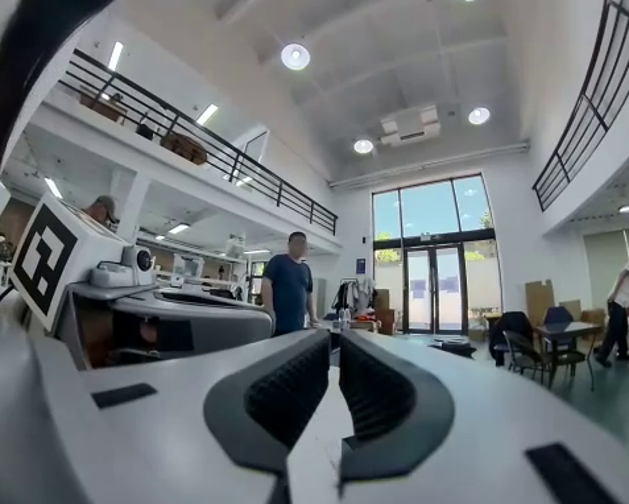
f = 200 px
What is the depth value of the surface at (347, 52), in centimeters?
About 289.4 cm from the camera.
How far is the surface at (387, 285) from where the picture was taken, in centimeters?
The camera is 510.4 cm from the surface at (387, 285).
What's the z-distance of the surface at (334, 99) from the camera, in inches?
Its depth is about 159.0 in.
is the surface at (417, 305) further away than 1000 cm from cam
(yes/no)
no
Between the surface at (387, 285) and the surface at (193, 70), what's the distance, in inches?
267.7 in or so.
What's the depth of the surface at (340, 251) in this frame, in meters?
5.815 m, roughly.
